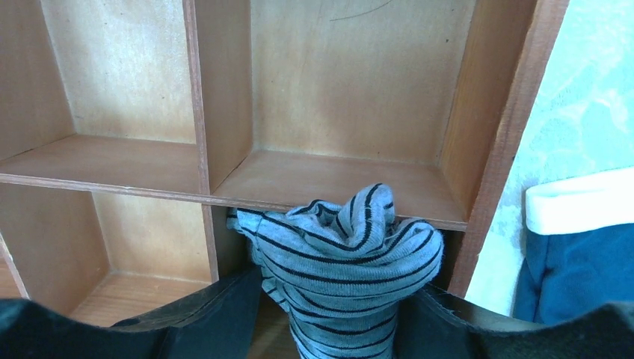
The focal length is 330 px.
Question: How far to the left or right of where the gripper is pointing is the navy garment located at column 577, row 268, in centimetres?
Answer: 11.5 centimetres to the right.

